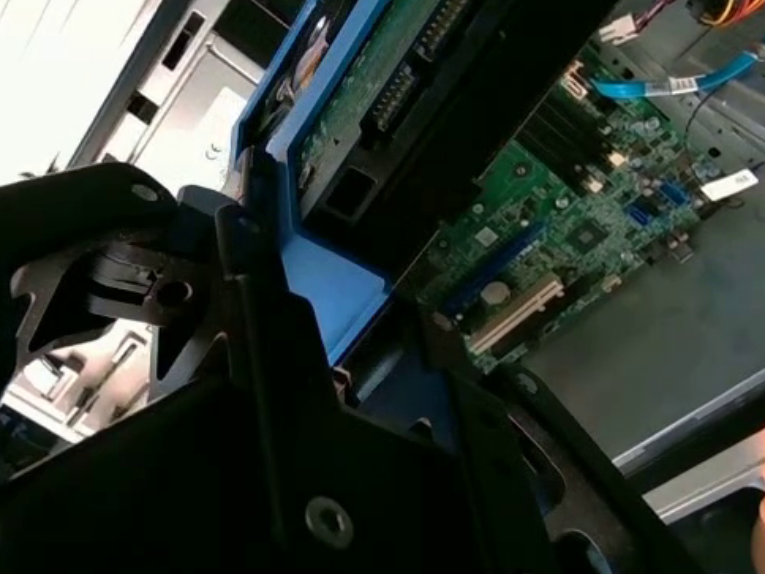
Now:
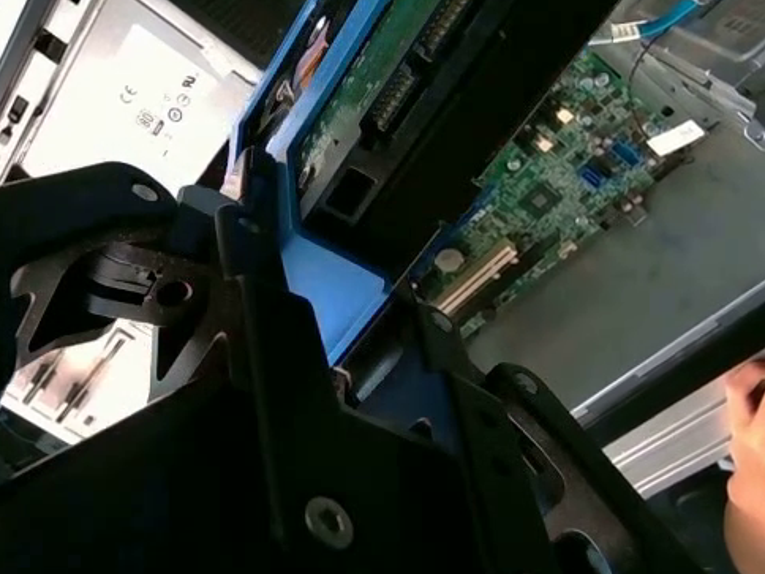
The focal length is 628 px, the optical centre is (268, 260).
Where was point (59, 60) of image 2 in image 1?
[149, 121]
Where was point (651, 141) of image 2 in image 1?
[706, 187]
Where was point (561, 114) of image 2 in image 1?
[614, 157]
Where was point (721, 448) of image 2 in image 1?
[755, 470]
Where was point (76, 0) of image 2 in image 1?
[171, 67]
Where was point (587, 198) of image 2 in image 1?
[632, 234]
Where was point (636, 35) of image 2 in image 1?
[694, 88]
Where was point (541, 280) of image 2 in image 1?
[585, 312]
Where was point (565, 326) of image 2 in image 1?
[612, 360]
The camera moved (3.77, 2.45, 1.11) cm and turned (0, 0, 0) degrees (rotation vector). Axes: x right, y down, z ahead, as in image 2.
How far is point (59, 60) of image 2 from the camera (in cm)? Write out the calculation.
Match in image 1: (149, 121)
Lens distortion: small
With the camera's turn undone = (149, 121) rotated by (0, 0, 0) degrees = (149, 121)
Parallax in x = 149 − 59 = 90 px
Pixels from centre = 149 − 268 = -119 px
Depth = (focal length × move right − pixels from centre × move ahead) / parallax = (628 × 3.77 − (-119) × 1.11) / 90 = (2367.56 − (-132.09)) / 90 = 2499.65 / 90 = 27.8 cm
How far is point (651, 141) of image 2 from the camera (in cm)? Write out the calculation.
Match in image 1: (706, 187)
Lens distortion: small
With the camera's turn undone = (706, 187) rotated by (0, 0, 0) degrees = (706, 187)
Parallax in x = 706 − 651 = 55 px
Pixels from centre = 706 − 268 = 438 px
Depth = (focal length × move right − pixels from centre × move ahead) / parallax = (628 × 3.77 − 438 × 1.11) / 55 = (2367.56 − 486.18) / 55 = 1881.38 / 55 = 34.2 cm
